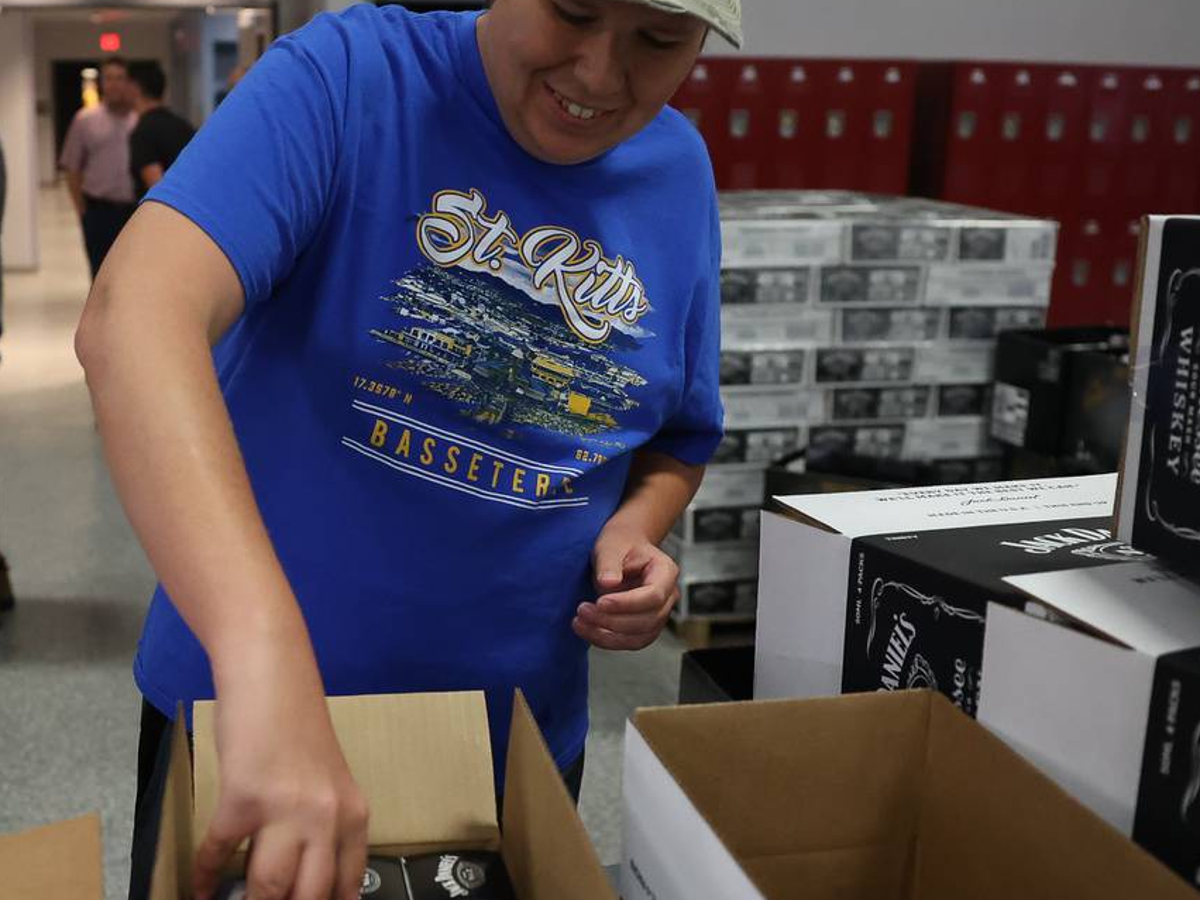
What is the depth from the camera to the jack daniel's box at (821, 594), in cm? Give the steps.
Edges: (759, 539), (1112, 514)
True size parallel to the image plane ≈ 27.0 cm
Apparent size = √((1112 - 759)² + (539 - 514)²) = 354 px
Focal length ≈ 1350 px
Depth = focal length × true size / apparent size = 1350 × 27.0 / 354 = 103.0 cm
